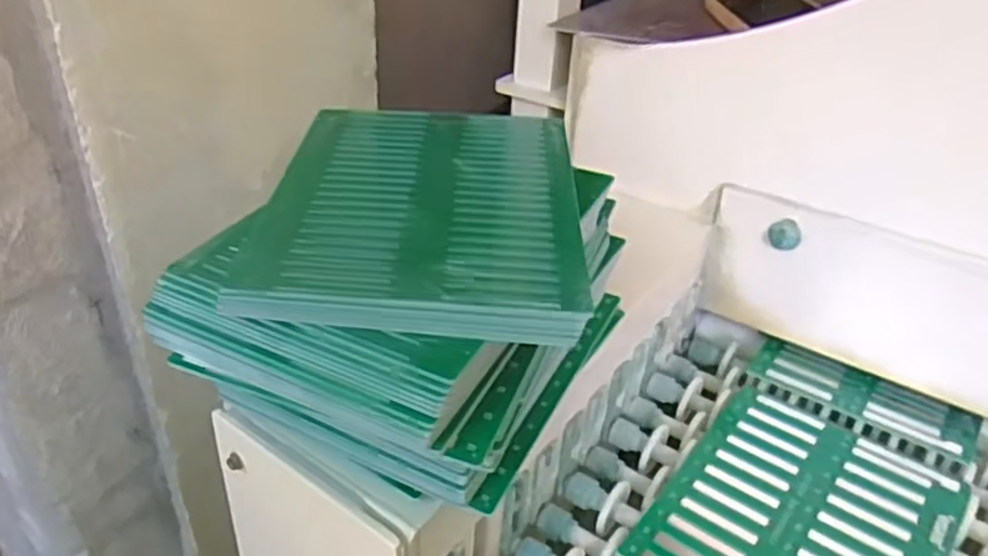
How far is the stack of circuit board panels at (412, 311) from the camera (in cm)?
42.2
